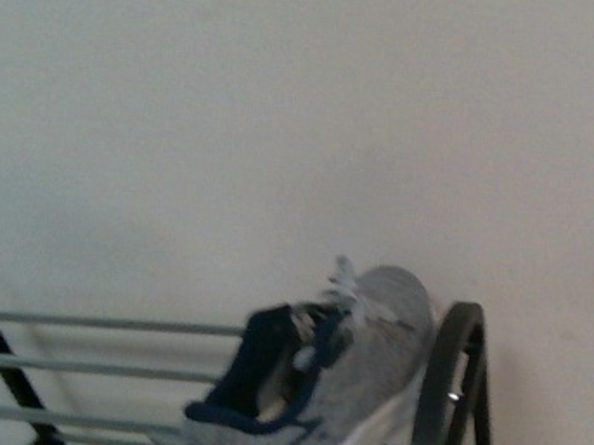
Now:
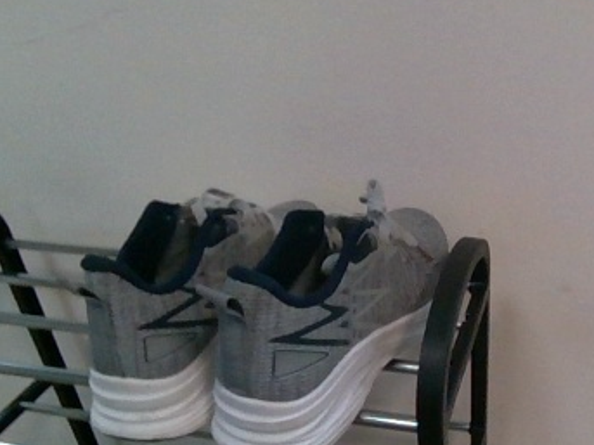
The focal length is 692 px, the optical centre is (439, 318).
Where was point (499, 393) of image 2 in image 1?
[505, 441]
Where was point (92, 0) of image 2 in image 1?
[40, 66]
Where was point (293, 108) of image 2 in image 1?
[263, 166]
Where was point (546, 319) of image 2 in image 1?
[549, 368]
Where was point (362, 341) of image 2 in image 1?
out of view
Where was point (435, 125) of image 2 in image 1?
[416, 178]
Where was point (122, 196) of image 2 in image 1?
[95, 261]
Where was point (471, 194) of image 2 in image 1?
[461, 247]
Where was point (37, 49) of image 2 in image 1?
out of view
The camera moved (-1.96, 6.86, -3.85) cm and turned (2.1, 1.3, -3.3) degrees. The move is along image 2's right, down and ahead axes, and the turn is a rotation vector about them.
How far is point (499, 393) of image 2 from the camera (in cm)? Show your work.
Match in image 1: (505, 441)
Lens distortion: small
Corrected for the turn = (505, 441) rotated by (-2.1, -1.3, 3.3) degrees = (482, 470)
Shift in y = 470 - 393 = 77 px
Pixels from centre = 470 - 318 = 152 px
Depth = (focal length · move down - pixels from centre · move ahead) / shift = (692 · 6.86 - 152 · (-3.85)) / 77 = (4747.12 - (-585.2)) / 77 = 5332.32 / 77 = 69.3 cm
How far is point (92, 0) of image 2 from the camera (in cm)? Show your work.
Match in image 1: (40, 66)
Lens distortion: small
Corrected for the turn = (40, 66) rotated by (-2.1, -1.3, 3.3) degrees = (39, 68)
Shift in y = 68 - 0 = 68 px
Pixels from centre = 68 - 318 = -250 px
Depth = (focal length · move down - pixels from centre · move ahead) / shift = (692 · 6.86 - (-250) · (-3.85)) / 68 = (4747.12 - 962.5) / 68 = 3784.62 / 68 = 55.7 cm
